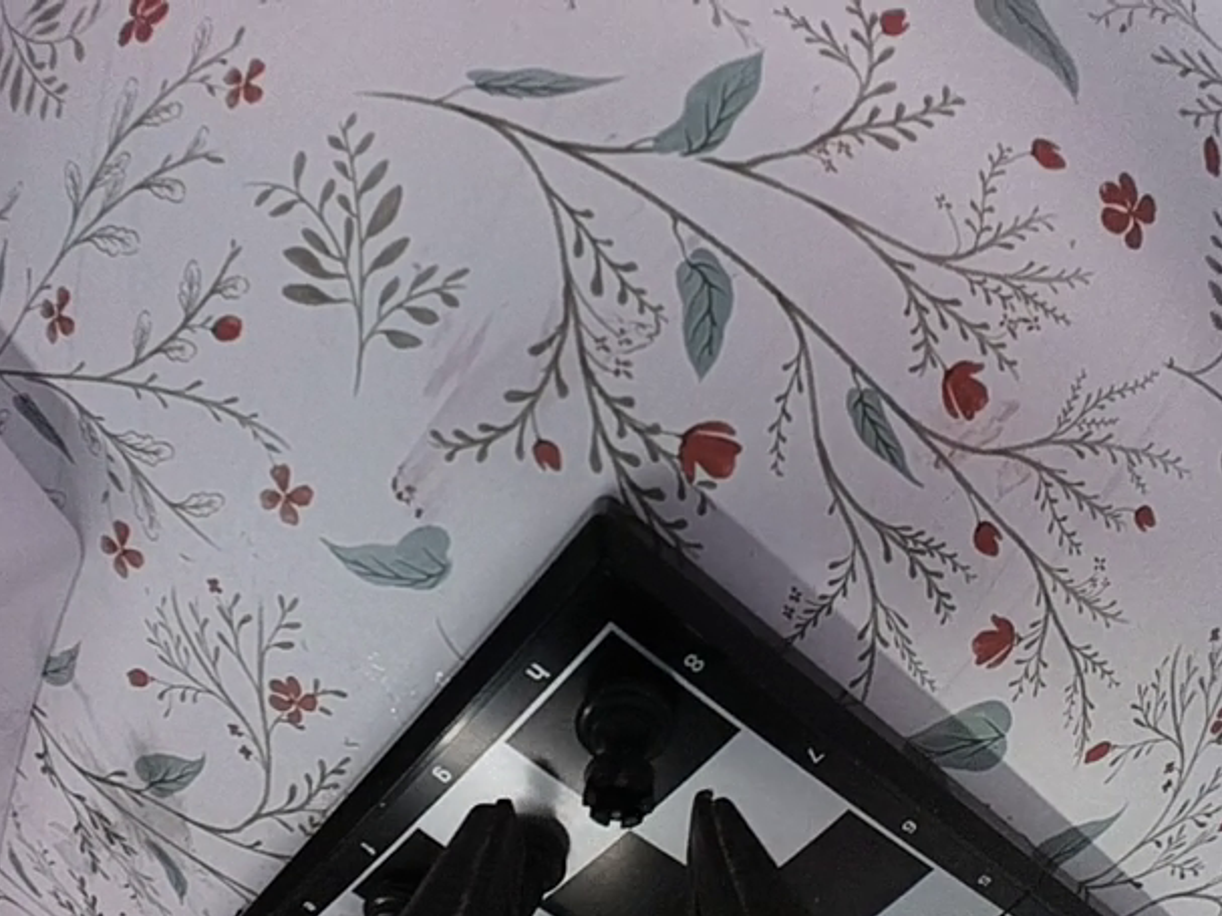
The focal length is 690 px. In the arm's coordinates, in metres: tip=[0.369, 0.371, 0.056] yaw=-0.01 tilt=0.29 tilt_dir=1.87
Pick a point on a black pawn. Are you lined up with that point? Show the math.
Black pawn: pixel (625, 715)
Spot straight below the gripper: (610, 751)
Gap right in the image ≈ 0.003 m
Gap up in the image ≈ 0.006 m
Image right, in the arm's axes = (cos(yaw), sin(yaw)) = (cos(-0.01), sin(-0.01)) = (1.000, -0.010)
Image up, in the arm's axes = (-sin(yaw), cos(yaw)) = (0.010, 1.000)
Move = gap right * image right + gap up * image up = 0.003 * (1.000, -0.010) + 0.006 * (0.010, 1.000) = (0.003, 0.006) m
Target = tip + move = (0.369, 0.371) + (0.003, 0.006) = (0.372, 0.377) m
Length of the move = sqrt(0.003^2 + 0.006^2) = 0.007 m
Lined up (within 0.02 m)? 0.007 < 0.02, so yes
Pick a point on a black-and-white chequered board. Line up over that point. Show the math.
Black-and-white chequered board: pixel (906, 890)
Spot straight below the gripper: (610, 751)
Gap right in the image ≈ 0.065 m
Gap up in the image ≈ -0.047 m
Image right, in the arm's axes = (cos(yaw), sin(yaw)) = (cos(-0.01), sin(-0.01)) = (1.000, -0.010)
Image up, in the arm's axes = (-sin(yaw), cos(yaw)) = (0.010, 1.000)
Move = gap right * image right + gap up * image up = 0.065 * (1.000, -0.010) + (-0.047) * (0.010, 1.000) = (0.065, -0.048) m
Target = tip + move = (0.369, 0.371) + (0.065, -0.048) = (0.434, 0.323) m
Length of the move = sqrt(0.065^2 + (-0.048)^2) = 0.081 m
Lined up already (within 0.02 m)? 0.081 >= 0.02, so no
